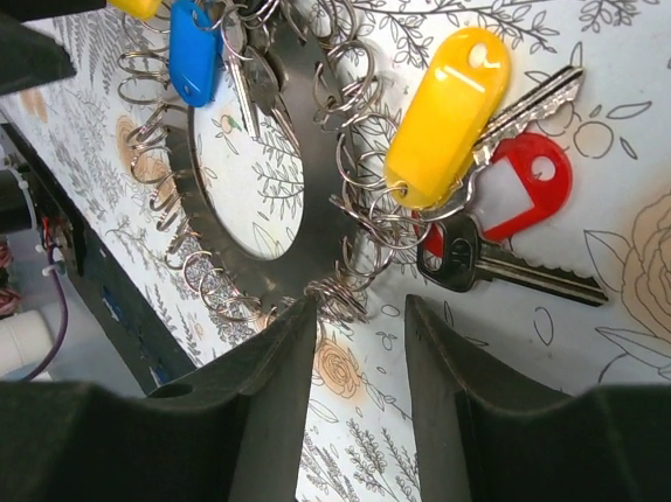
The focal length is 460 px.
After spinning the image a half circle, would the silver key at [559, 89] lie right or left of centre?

left

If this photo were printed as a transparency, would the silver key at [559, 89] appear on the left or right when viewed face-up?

right

